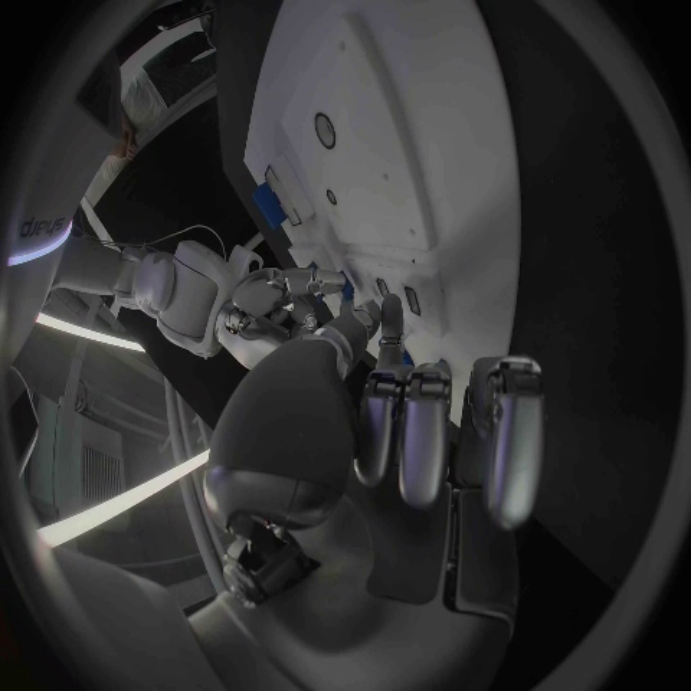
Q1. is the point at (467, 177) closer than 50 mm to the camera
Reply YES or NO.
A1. NO

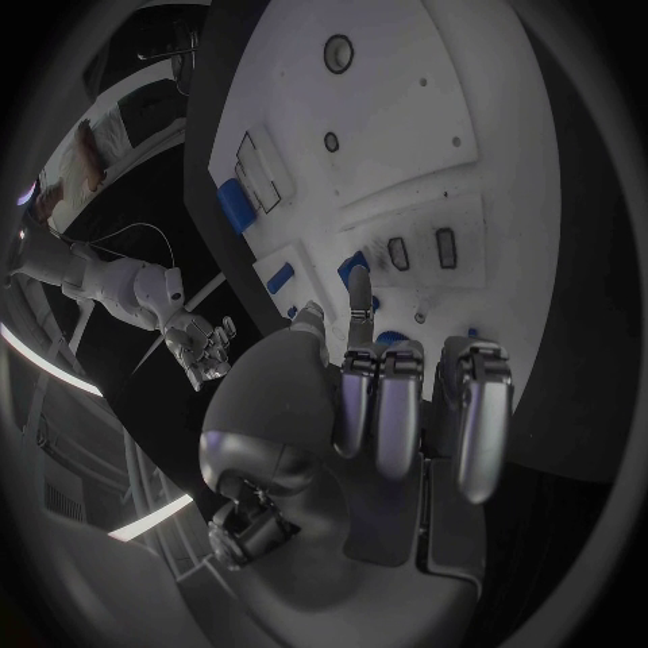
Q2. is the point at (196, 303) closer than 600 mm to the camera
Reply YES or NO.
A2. NO

